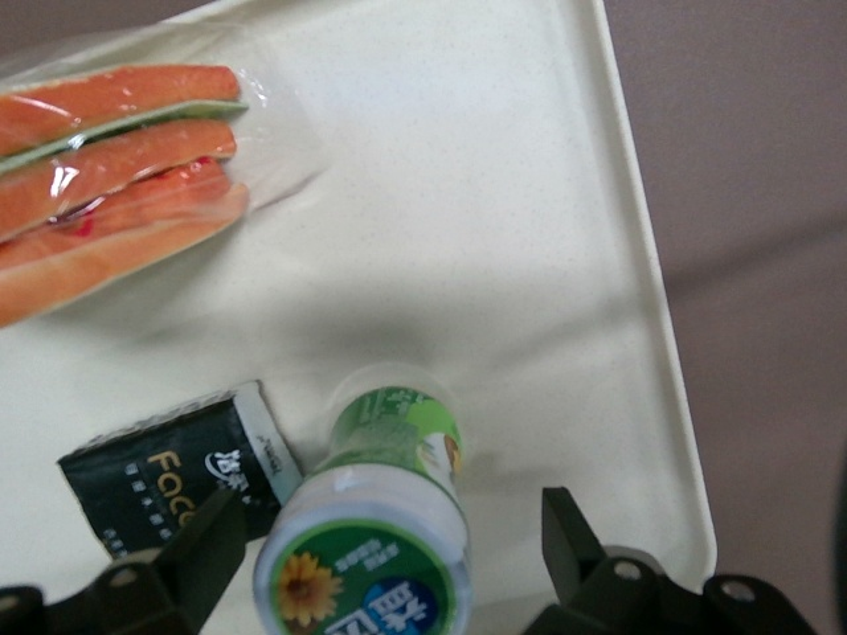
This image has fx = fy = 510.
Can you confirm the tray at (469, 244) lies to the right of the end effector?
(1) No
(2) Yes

2

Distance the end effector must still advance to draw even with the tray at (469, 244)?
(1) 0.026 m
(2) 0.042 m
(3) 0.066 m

2

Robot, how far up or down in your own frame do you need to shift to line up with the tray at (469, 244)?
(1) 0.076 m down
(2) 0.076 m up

2

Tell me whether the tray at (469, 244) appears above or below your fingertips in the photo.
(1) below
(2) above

2

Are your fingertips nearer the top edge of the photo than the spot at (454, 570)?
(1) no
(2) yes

2

